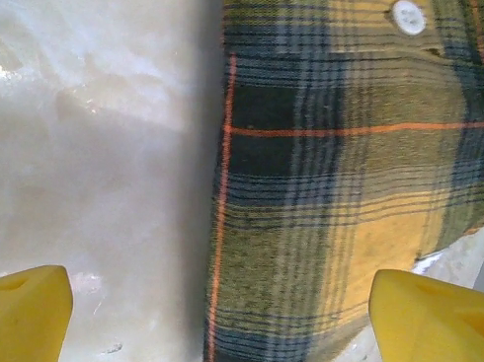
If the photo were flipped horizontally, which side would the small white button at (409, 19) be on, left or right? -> Left.
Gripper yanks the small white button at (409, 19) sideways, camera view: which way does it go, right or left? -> Left.
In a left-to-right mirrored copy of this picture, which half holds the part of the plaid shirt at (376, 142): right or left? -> Left.
